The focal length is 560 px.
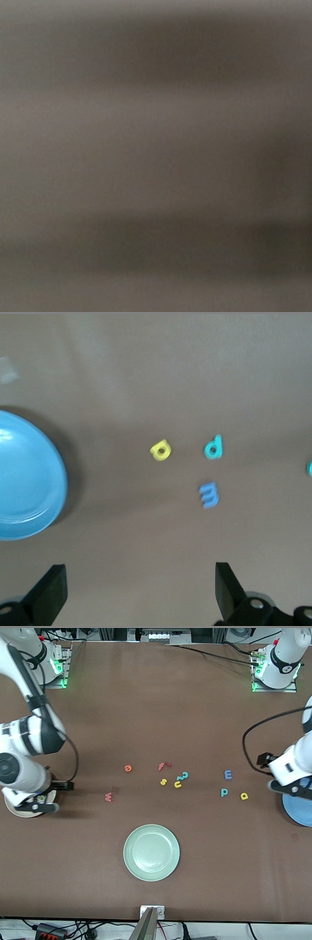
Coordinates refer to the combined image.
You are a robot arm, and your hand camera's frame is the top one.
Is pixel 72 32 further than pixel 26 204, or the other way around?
pixel 26 204

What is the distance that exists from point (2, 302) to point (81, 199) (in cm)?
6.6

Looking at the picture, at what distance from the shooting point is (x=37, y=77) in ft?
0.793

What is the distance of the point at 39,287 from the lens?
0.272 metres

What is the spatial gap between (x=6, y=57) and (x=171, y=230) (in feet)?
0.331

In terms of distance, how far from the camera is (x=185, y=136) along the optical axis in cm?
24.1

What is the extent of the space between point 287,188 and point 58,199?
0.101 m

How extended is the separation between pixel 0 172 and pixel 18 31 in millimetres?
62

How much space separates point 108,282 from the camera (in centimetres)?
26.7

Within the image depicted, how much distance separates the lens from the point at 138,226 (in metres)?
0.257

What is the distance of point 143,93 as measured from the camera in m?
0.238

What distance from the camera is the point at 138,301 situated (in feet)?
0.881

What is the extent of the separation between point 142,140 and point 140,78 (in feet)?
0.088

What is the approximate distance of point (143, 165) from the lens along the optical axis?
0.248 meters

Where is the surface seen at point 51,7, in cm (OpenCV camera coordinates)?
(-4.1, -5.9, 23.2)

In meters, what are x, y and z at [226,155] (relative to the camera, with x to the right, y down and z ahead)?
(0.031, 0.000, 0.241)

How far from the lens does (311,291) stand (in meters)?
0.256

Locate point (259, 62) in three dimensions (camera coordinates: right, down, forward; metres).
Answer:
(0.043, -0.039, 0.228)

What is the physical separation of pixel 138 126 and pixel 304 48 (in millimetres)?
77
